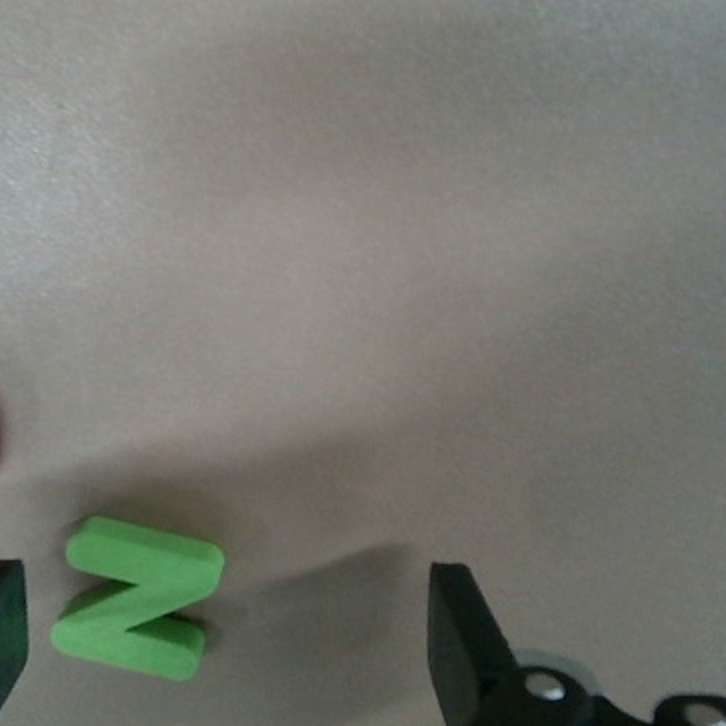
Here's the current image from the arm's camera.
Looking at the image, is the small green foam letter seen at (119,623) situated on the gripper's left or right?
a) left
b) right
a
